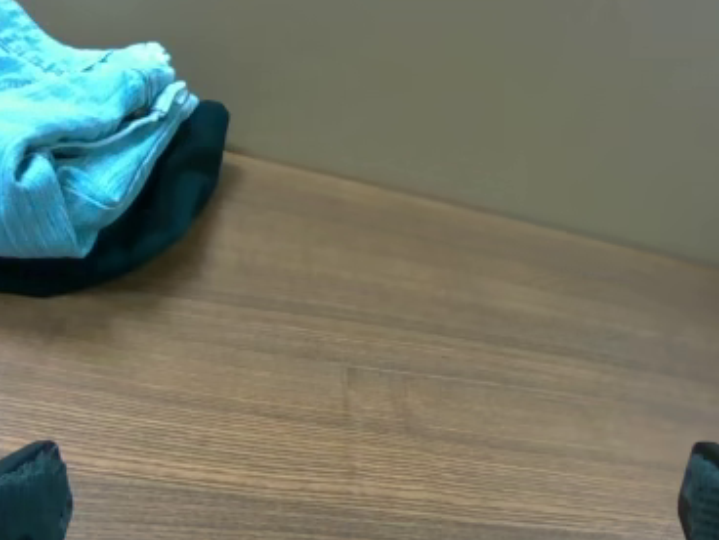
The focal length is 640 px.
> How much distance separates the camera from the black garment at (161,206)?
41.5 centimetres.
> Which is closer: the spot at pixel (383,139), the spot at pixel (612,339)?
The spot at pixel (612,339).
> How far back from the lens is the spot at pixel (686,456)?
41.4 centimetres.
